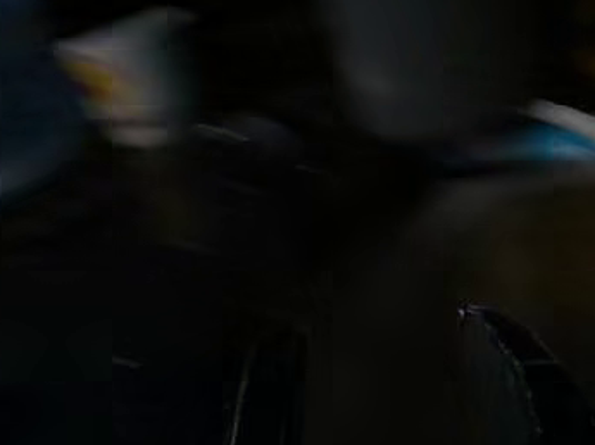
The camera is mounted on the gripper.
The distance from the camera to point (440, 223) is 35.9 centimeters.
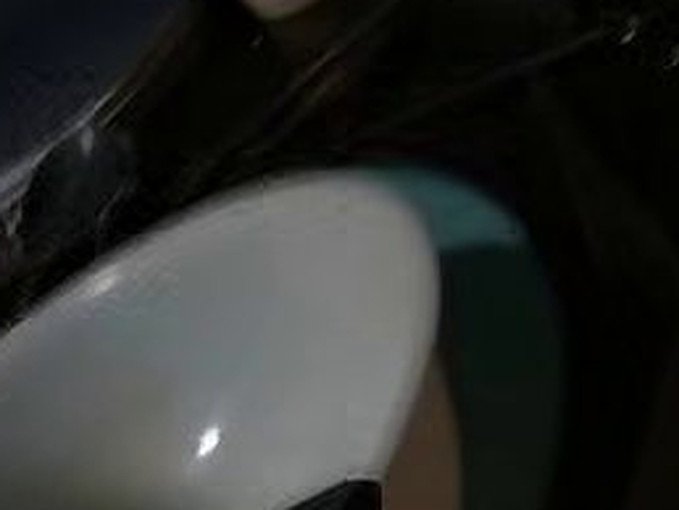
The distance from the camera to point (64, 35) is 48.5 centimeters.
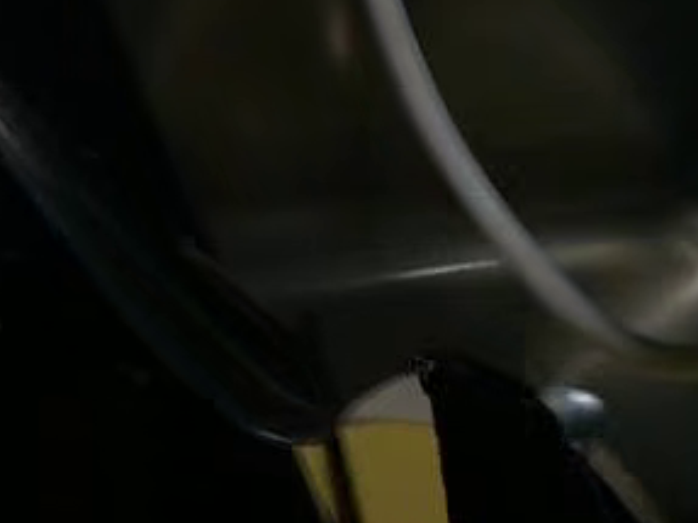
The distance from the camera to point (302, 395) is 10.3 centimeters.
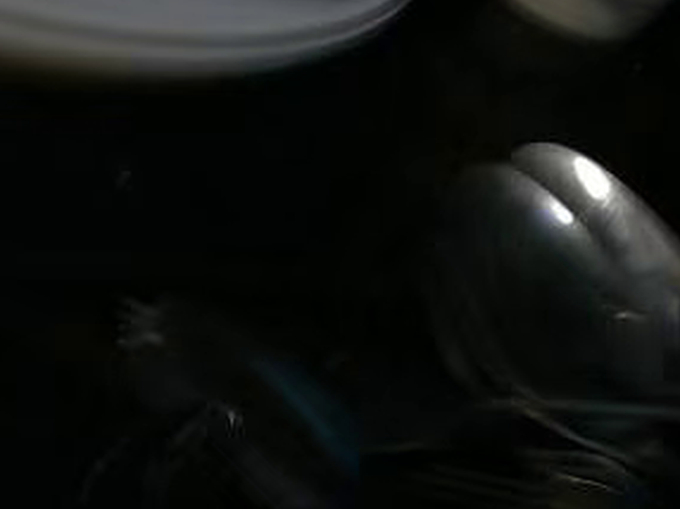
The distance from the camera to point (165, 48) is 19.2 centimeters.
